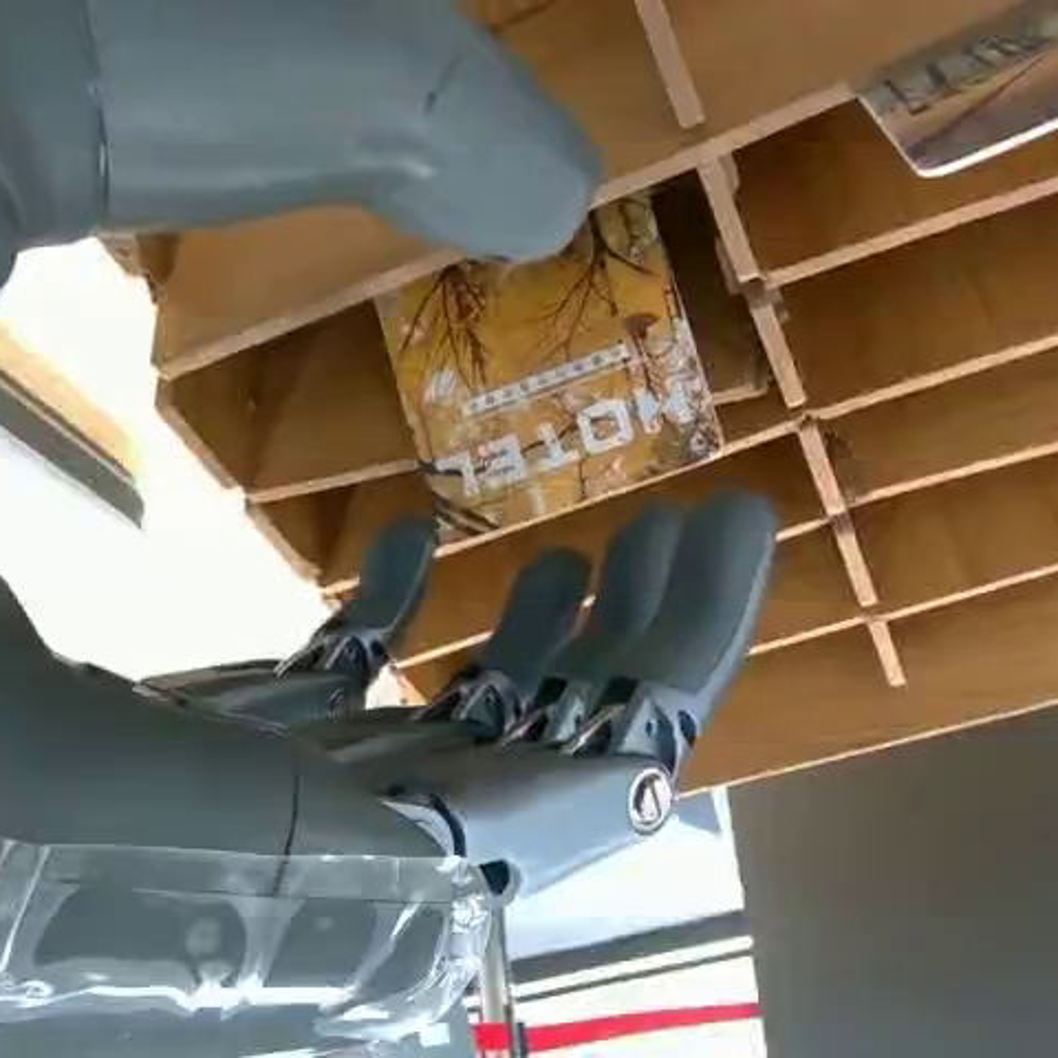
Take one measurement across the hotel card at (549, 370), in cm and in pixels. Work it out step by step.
Physical span ≈ 5.1 cm
Opposite edges: (409, 422), (687, 321)
Apparent span = √((687 − 409)² + (422 − 321)²) = 296 px
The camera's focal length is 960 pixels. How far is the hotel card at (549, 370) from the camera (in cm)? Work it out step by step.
Distance from the camera = focal length × physical span ÷ apparent span = 960 × 5.1 ÷ 296 = 16.5 cm
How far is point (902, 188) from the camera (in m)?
0.15
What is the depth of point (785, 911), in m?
0.28
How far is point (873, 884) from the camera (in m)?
0.28
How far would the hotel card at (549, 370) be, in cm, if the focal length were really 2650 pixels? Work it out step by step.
Distance from the camera = focal length × physical span ÷ apparent span = 2650 × 5.1 ÷ 296 = 45.7 cm
